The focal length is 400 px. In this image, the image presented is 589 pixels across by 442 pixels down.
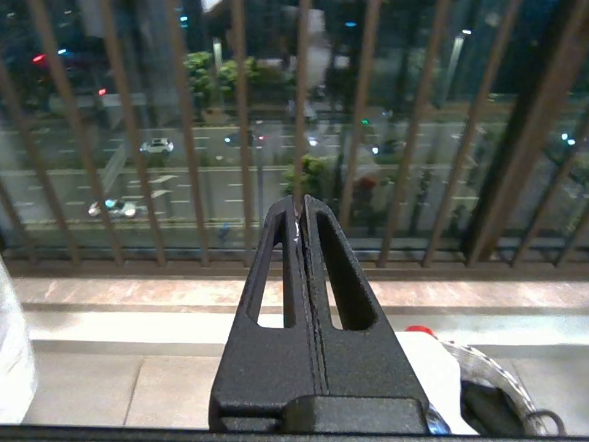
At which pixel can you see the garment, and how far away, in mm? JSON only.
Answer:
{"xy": [437, 371], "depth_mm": 858}

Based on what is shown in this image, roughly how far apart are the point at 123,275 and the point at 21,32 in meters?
0.650

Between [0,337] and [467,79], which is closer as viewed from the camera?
[0,337]

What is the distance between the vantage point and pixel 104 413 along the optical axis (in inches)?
43.59

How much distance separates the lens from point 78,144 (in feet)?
2.976

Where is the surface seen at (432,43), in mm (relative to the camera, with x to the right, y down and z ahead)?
(265, -343, 809)

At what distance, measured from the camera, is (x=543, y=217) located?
43.33 inches

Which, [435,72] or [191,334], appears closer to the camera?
[435,72]

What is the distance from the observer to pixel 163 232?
1.097 m

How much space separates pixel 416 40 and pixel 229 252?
0.690 metres

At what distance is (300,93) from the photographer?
85.4cm

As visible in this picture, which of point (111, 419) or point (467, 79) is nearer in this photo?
point (467, 79)

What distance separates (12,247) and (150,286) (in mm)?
430

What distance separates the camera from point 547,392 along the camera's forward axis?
1243 mm

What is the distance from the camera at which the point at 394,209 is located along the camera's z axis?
1.068m

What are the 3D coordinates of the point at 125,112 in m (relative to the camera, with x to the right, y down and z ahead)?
(-0.373, -0.239, 0.858)

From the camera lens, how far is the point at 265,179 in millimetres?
996

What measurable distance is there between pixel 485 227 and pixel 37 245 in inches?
49.36
